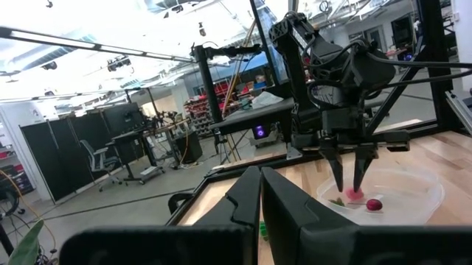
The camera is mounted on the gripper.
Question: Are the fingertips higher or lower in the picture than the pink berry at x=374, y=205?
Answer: In the picture, the fingertips appear higher than the pink berry at x=374, y=205.

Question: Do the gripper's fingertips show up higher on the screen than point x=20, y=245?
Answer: Yes.

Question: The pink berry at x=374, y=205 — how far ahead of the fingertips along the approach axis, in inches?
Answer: About 10.2 inches, forward only.

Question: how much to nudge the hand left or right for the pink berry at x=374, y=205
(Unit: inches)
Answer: Should be 9.2 inches right.

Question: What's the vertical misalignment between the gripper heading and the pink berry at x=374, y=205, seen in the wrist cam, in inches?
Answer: Approximately 8.3 inches down.

